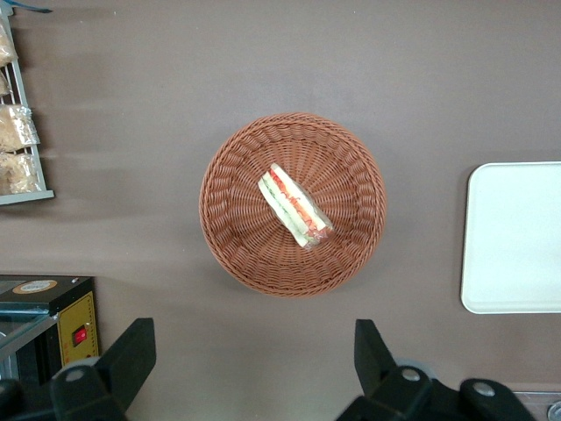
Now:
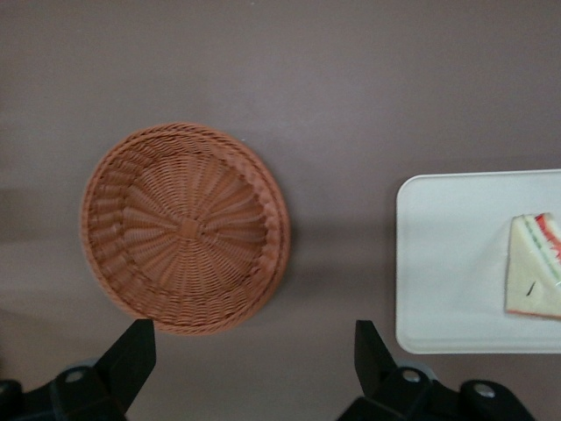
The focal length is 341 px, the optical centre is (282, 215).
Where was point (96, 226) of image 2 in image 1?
[212, 202]
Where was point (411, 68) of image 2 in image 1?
[486, 73]
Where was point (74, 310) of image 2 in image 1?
[176, 279]
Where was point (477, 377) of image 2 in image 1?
[525, 334]
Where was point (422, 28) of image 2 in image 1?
[498, 39]
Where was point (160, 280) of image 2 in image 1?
[260, 250]
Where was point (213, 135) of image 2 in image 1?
[326, 124]
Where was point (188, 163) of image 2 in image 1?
[292, 148]
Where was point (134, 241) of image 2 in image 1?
[238, 216]
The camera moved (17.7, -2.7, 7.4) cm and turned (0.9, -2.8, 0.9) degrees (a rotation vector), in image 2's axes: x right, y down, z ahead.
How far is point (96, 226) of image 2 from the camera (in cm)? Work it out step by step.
Match in image 1: (212, 202)
Lens distortion: small
Corrected for the turn = (212, 202) rotated by (-0.9, 2.8, -0.9) degrees = (229, 208)
Parallax in x = 229 − 96 = 133 px
Pixels from centre = 229 − 282 = -53 px
Depth = (focal length × move right − pixels from centre × move ahead) / parallax = (341 × 17.7 − (-53) × 7.4) / 133 = (6035.7 − (-392.2)) / 133 = 6427.9 / 133 = 48.3 cm
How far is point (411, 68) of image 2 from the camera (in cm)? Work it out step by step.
Match in image 1: (486, 73)
Lens distortion: small
Corrected for the turn = (486, 73) rotated by (-0.9, 2.8, -0.9) degrees = (506, 72)
Parallax in x = 506 − 411 = 95 px
Pixels from centre = 506 − 282 = 224 px
Depth = (focal length × move right − pixels from centre × move ahead) / parallax = (341 × 17.7 − 224 × 7.4) / 95 = (6035.7 − 1657.6) / 95 = 4378.1 / 95 = 46.1 cm
